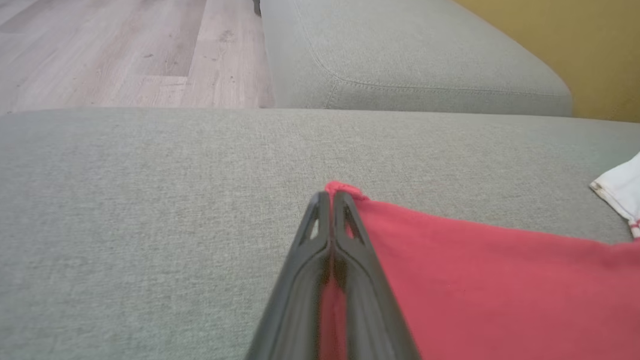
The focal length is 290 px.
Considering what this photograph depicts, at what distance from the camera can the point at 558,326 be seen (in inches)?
5.39

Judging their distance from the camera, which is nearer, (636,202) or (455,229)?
(455,229)

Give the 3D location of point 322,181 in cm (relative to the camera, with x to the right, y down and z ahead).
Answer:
(0.2, 0.1, 21.1)

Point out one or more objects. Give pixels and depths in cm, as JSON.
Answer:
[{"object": "yellow wall", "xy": [577, 12], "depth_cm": 57.9}, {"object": "red cloth", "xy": [486, 299], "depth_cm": 14.4}]

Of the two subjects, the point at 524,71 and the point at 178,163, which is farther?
the point at 524,71

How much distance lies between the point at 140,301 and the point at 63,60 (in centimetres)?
120.6

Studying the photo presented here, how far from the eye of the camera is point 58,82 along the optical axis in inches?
34.28

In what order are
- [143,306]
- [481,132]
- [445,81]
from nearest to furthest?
[143,306], [481,132], [445,81]

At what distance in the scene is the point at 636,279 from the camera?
165 millimetres

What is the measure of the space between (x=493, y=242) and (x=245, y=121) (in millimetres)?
217

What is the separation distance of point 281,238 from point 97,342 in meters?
0.10

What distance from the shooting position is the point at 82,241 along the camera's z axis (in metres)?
0.16

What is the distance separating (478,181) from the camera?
0.23 meters

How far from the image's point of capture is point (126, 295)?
14.1 centimetres

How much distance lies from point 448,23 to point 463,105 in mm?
248

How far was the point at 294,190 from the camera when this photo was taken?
202 mm

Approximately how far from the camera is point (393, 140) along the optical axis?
26.6 cm

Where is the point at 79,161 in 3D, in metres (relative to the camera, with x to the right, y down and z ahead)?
(-0.168, -0.013, 0.205)
